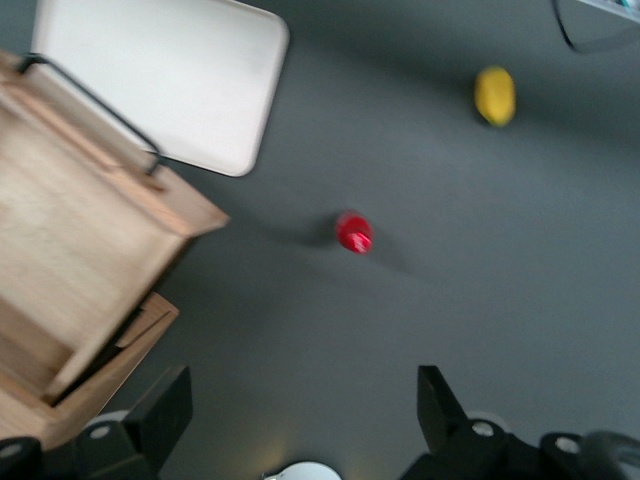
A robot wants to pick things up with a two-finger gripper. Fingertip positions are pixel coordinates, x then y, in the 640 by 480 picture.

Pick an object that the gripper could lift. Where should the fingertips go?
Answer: [[330, 234], [383, 240]]

